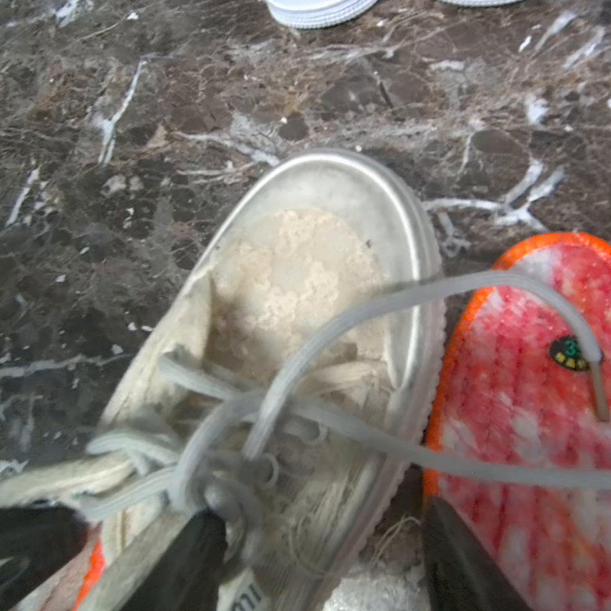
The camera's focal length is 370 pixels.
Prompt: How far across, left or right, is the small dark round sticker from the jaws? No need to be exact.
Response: right: 9 cm

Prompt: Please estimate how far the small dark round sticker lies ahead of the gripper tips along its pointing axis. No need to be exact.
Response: 5 cm

